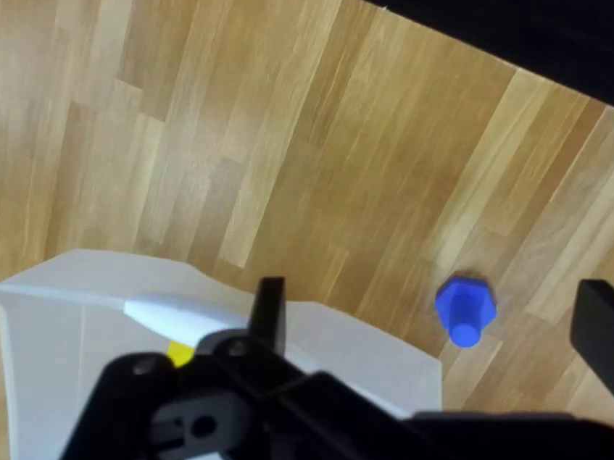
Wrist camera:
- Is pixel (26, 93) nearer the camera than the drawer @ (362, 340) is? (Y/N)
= N
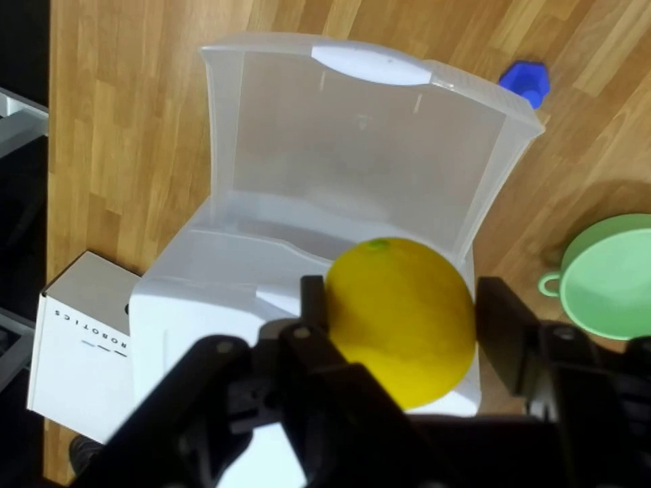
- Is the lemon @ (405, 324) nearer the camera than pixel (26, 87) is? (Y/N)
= Y
